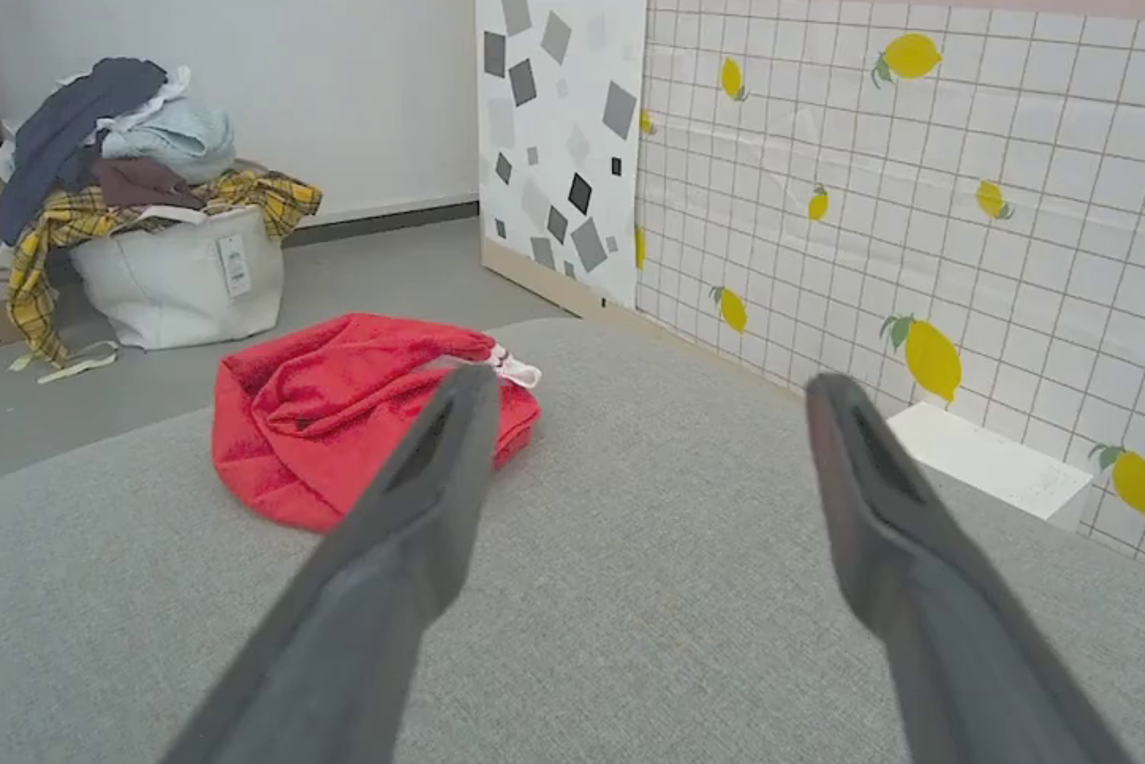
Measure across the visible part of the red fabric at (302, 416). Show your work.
Actual size: about 12.8 cm
Opposite edges: (233, 493), (393, 318)
Size in the image = sqrt((393 - 233)^2 + (493 - 318)^2) = 237 px
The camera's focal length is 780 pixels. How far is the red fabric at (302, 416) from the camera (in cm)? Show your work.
Distance = focal length * actual size / size in the image = 780 * 12.8 / 237 = 42.1 cm
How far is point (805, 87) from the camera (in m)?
1.05
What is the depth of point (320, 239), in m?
2.00
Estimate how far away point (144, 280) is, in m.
1.39
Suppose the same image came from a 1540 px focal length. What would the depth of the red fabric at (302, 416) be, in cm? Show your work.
Distance = focal length * actual size / size in the image = 1540 * 12.8 / 237 = 83.2 cm
